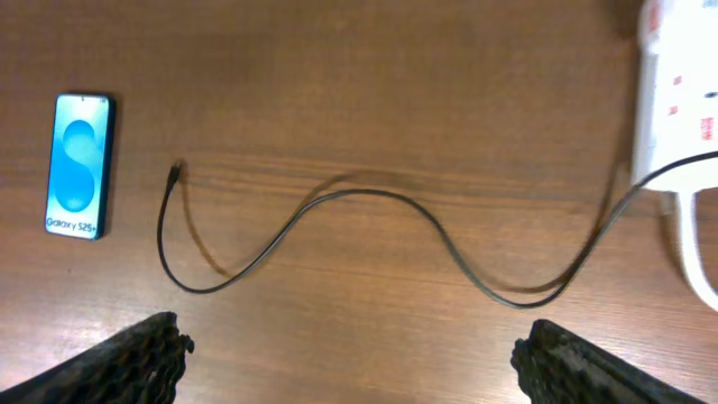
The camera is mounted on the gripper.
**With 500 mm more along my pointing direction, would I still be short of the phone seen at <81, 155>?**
No.

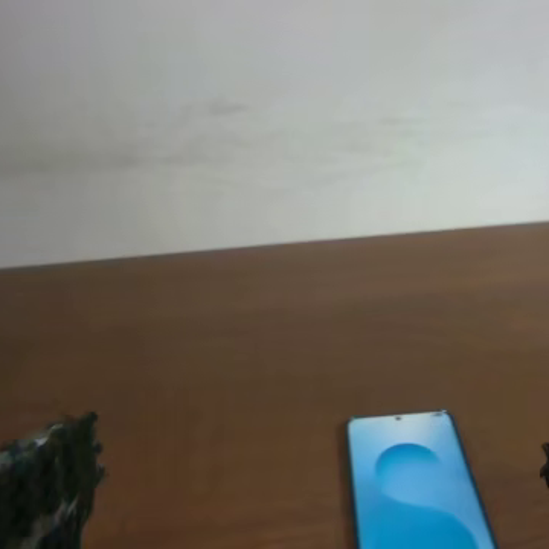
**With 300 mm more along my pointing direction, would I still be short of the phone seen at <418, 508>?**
No.

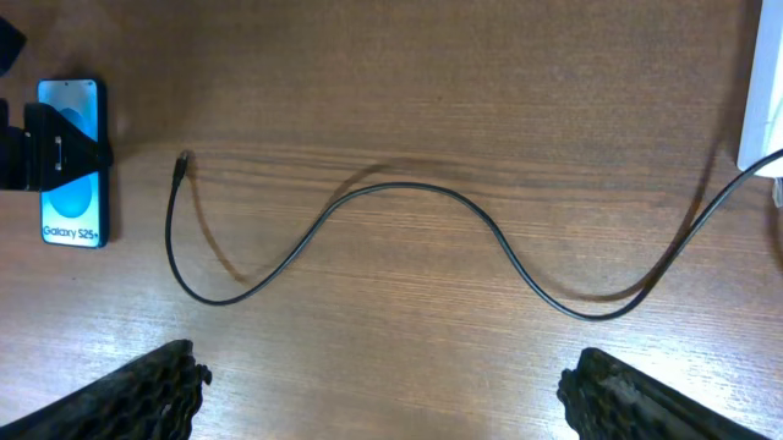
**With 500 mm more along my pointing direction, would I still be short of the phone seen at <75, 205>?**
No.

